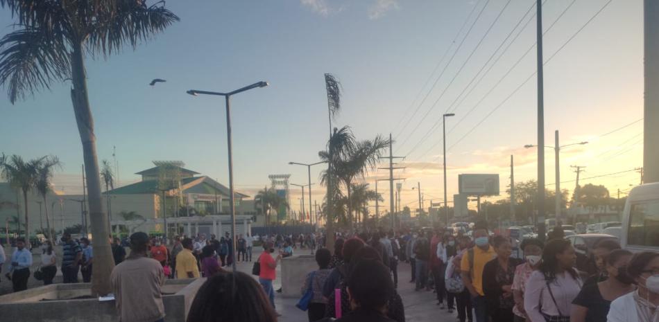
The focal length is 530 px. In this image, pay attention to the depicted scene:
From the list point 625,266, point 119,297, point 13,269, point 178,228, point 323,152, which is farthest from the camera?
point 178,228

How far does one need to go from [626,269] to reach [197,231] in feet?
160

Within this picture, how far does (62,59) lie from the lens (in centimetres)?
1005

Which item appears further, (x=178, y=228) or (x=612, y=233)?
(x=178, y=228)

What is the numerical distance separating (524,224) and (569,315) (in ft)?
220

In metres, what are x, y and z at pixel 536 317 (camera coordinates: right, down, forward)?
(1.96, 1.49, 5.02)

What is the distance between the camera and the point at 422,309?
12703 mm

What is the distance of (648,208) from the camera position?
30.7ft

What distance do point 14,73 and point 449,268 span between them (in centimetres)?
876

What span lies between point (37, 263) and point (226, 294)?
29995 mm

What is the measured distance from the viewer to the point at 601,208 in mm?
78125

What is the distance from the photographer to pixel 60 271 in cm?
2684

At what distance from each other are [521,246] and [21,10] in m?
8.99

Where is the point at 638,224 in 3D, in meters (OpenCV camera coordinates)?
(5.62, 1.16, 9.63)

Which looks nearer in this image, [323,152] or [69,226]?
[323,152]

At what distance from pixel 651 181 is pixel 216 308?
1257cm

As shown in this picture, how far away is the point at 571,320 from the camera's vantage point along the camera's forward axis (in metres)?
4.28

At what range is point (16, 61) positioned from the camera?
9641mm

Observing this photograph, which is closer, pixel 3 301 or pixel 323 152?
pixel 3 301

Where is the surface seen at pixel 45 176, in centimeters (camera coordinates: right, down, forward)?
(-2036, 114, 3797)

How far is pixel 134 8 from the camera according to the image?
33.7 ft

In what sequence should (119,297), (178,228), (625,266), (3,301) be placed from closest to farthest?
1. (625,266)
2. (119,297)
3. (3,301)
4. (178,228)

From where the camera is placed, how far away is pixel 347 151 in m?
18.9
